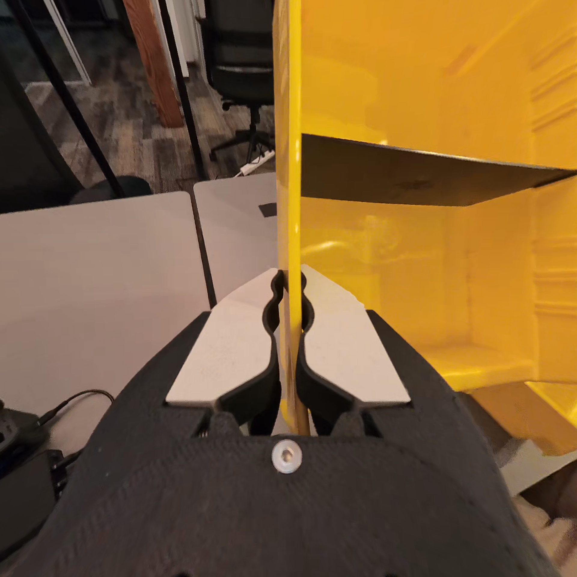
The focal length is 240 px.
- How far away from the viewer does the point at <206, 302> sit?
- Approximately 434 millimeters.
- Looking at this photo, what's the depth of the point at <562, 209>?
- Approximately 169 millimeters.
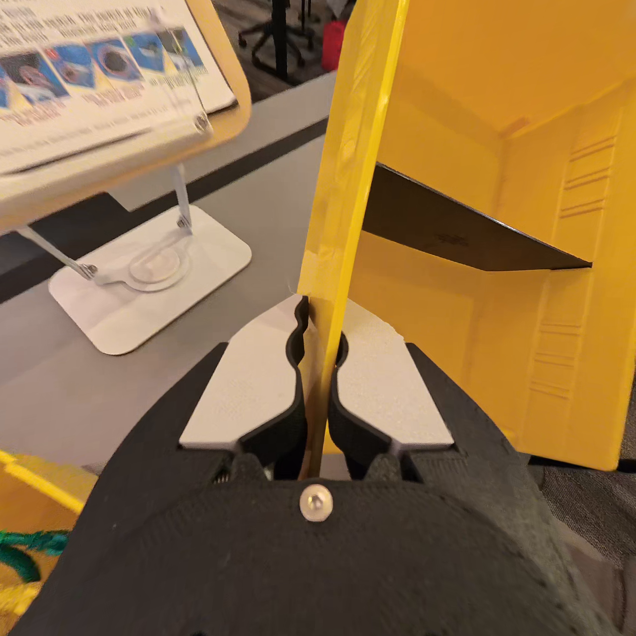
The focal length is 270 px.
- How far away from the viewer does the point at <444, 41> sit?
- Approximately 182 millimeters.
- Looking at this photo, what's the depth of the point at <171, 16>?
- Approximately 232 millimeters.
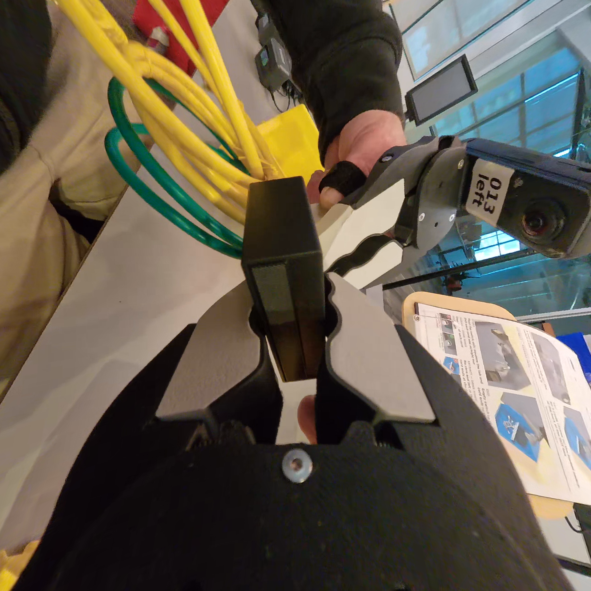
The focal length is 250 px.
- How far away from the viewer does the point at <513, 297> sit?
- Approximately 4442 millimeters.
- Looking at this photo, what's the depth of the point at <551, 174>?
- Approximately 130 millimeters.
